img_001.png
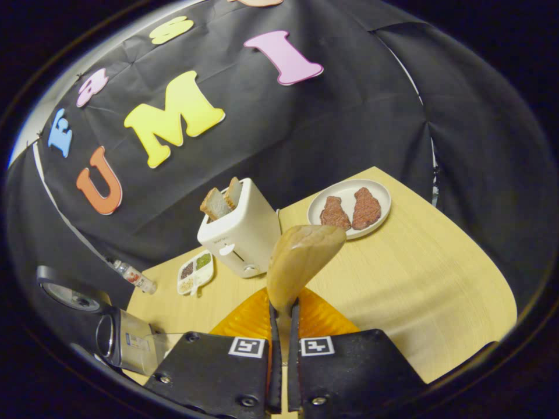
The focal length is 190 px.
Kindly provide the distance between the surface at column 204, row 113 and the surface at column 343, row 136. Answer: Roughly 484 mm.
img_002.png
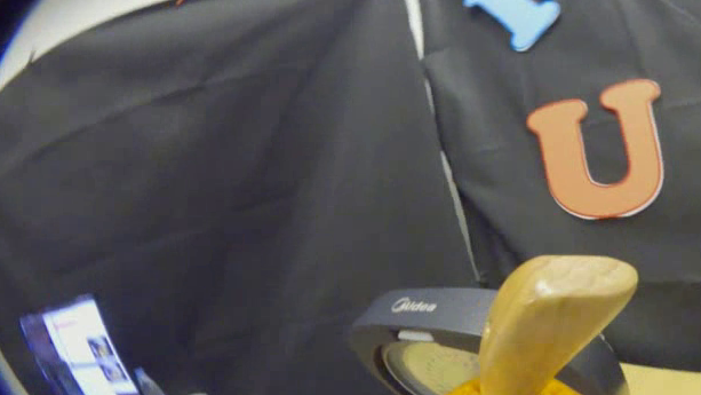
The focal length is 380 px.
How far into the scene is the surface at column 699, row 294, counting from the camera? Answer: Roughly 422 mm.
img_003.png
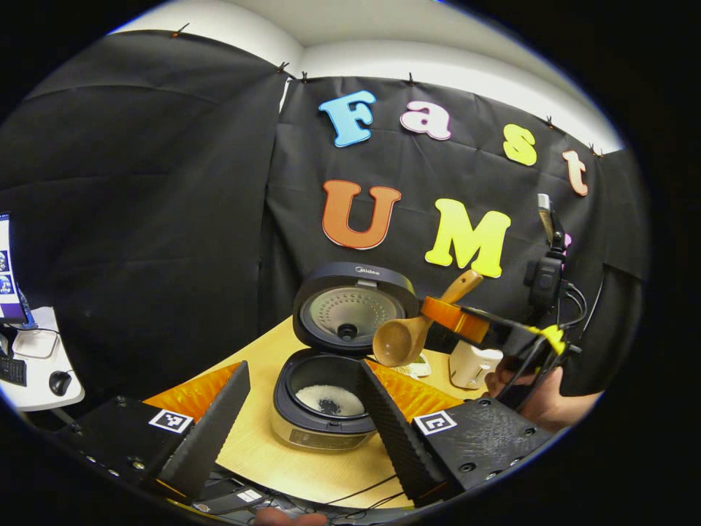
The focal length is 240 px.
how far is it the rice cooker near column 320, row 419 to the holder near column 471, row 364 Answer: Roughly 481 mm.
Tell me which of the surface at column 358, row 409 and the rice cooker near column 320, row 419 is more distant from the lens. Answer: The surface at column 358, row 409.
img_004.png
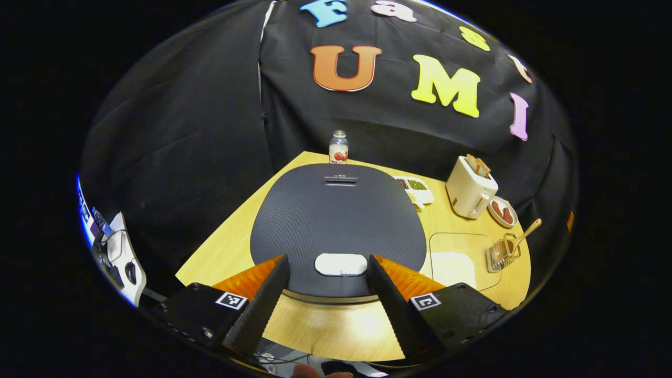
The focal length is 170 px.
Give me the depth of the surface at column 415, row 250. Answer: Roughly 167 mm.
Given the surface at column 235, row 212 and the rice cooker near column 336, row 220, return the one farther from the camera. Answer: The surface at column 235, row 212.
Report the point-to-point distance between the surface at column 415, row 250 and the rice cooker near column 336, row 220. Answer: Roughly 104 mm.
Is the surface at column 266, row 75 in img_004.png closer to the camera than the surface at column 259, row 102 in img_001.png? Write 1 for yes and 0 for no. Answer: 0
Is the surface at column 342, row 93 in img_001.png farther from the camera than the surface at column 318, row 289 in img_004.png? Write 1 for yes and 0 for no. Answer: 1
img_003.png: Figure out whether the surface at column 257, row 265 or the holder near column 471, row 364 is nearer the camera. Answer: The holder near column 471, row 364.
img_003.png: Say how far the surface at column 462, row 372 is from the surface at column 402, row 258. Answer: Roughly 536 mm.
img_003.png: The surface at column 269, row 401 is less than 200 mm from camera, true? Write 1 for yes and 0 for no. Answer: 0
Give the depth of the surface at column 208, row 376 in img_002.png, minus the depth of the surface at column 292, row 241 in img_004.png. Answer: 807 mm.
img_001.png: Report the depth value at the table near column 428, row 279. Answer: Roughly 198 mm.
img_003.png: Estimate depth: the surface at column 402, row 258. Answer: Roughly 914 mm.
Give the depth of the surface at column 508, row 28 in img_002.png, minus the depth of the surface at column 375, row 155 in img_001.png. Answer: 162 mm.
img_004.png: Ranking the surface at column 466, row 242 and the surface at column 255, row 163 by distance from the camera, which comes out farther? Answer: The surface at column 255, row 163.
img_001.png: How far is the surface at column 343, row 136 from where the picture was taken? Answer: Roughly 573 mm.
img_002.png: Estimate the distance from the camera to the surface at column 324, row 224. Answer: Roughly 1170 mm.
